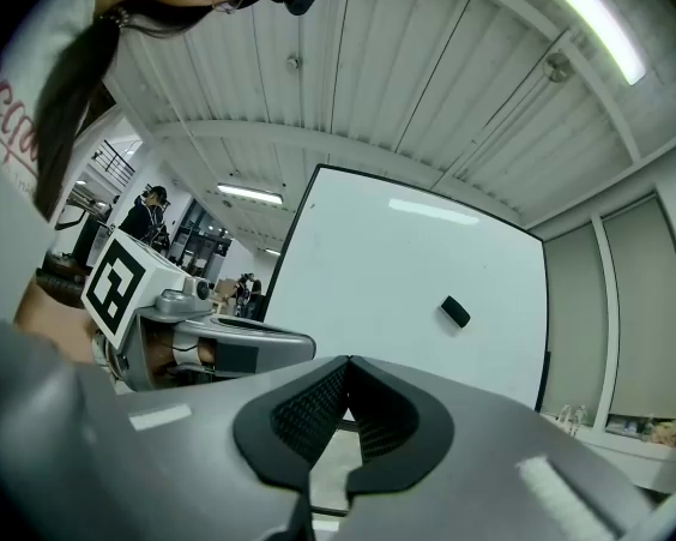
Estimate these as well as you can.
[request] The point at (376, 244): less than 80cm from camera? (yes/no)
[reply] yes
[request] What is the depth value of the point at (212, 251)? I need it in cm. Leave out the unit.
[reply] 390
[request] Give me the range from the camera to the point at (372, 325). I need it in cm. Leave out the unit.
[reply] 51
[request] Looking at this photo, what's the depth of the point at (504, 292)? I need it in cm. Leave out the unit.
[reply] 52
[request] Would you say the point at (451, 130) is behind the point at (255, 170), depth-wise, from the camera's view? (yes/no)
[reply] no
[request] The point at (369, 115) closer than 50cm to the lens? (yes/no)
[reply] no
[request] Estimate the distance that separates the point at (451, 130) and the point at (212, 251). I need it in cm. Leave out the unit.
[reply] 485
